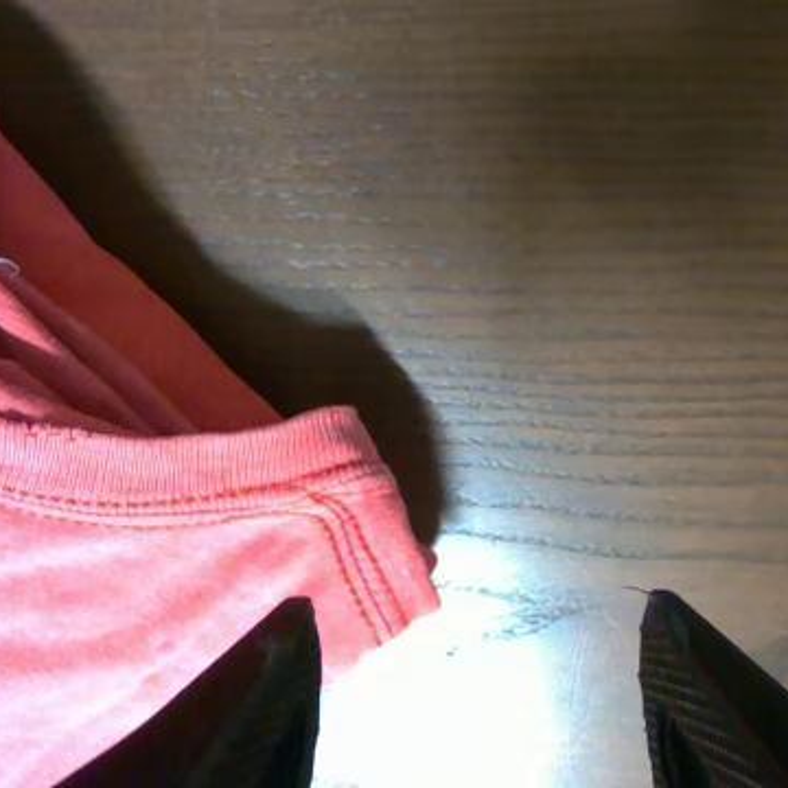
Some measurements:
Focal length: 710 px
* **left or right from the fingertips to the red fabric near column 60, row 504:** Left.
